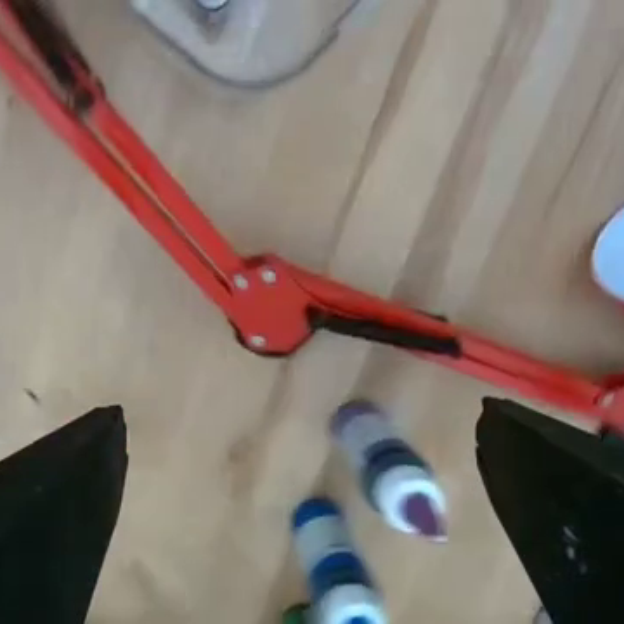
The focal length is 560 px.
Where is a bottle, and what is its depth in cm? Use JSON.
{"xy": [404, 493], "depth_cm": 25.4}
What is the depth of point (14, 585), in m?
0.066
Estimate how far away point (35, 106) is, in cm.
22.6
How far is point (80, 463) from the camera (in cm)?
8.2
